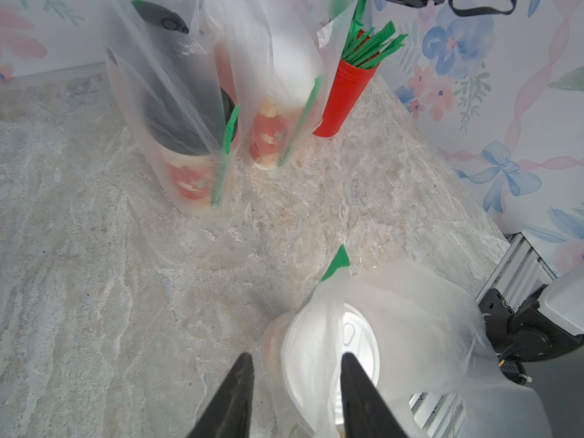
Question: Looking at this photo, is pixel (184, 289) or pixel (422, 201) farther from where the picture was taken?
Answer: pixel (422, 201)

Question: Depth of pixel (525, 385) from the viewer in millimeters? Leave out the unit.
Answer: 453

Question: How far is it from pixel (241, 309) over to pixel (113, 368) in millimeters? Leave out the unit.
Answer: 158

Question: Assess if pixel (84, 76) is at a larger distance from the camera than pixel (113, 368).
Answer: Yes

